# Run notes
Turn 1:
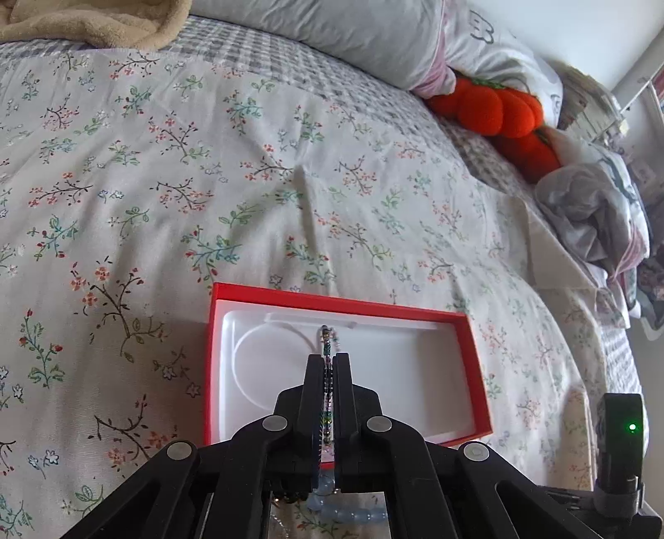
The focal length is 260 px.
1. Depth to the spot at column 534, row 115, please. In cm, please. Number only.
60.6
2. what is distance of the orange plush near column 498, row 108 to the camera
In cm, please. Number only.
59.2
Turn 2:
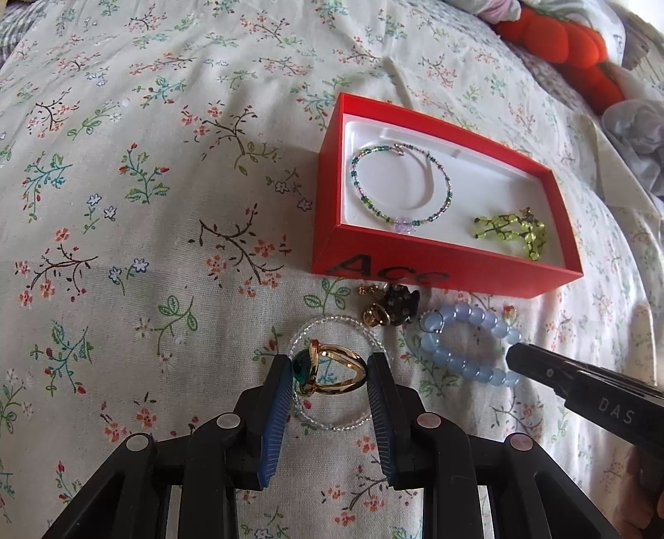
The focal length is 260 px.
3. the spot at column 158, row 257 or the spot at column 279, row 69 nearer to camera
spot at column 158, row 257
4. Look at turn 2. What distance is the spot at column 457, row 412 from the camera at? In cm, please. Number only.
16.5
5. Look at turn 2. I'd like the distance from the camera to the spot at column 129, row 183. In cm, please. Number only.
15.1
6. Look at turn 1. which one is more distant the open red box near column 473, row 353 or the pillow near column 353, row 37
pillow
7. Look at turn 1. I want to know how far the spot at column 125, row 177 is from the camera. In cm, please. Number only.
21.2
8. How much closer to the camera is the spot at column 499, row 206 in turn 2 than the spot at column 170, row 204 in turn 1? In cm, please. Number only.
4.0
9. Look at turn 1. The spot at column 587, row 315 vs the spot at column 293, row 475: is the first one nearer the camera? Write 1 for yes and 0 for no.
0
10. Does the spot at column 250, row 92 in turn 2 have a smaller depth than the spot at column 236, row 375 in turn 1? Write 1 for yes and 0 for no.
0
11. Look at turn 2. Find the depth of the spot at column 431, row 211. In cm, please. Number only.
16.4
